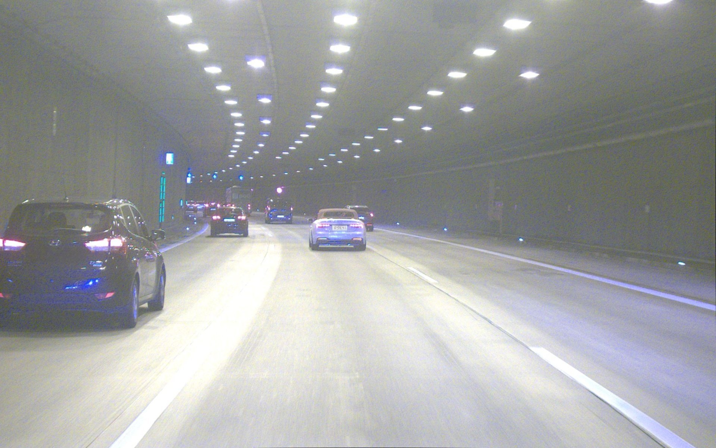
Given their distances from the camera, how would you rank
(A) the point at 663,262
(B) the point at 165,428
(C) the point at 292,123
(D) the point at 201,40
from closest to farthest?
(B) the point at 165,428 < (D) the point at 201,40 < (A) the point at 663,262 < (C) the point at 292,123

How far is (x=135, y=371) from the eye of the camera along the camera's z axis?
11.8 m

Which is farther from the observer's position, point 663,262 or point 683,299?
point 663,262

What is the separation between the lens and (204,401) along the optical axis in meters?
9.95

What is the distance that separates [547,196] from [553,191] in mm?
1169

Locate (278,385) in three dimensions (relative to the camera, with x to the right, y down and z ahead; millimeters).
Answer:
(-657, 1411, 10944)

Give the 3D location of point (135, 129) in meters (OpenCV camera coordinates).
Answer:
(-7.51, -3.04, 43.56)

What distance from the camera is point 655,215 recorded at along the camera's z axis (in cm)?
3750

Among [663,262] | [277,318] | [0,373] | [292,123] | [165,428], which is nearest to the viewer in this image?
[165,428]

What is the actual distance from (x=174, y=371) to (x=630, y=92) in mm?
27472

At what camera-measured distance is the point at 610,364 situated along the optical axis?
40.5ft

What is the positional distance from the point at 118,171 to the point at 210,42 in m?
12.6

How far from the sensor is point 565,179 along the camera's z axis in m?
50.0

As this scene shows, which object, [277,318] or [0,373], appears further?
[277,318]

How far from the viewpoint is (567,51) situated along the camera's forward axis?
1110 inches

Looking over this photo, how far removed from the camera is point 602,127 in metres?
41.3

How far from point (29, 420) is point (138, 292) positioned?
5.95 meters

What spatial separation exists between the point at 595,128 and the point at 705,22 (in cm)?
2115

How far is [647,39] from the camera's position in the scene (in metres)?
25.8

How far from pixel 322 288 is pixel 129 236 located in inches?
380

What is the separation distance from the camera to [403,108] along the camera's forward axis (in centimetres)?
4658

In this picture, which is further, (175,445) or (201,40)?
(201,40)

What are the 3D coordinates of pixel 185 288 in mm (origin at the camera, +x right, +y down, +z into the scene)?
(-3093, 1239, 23201)
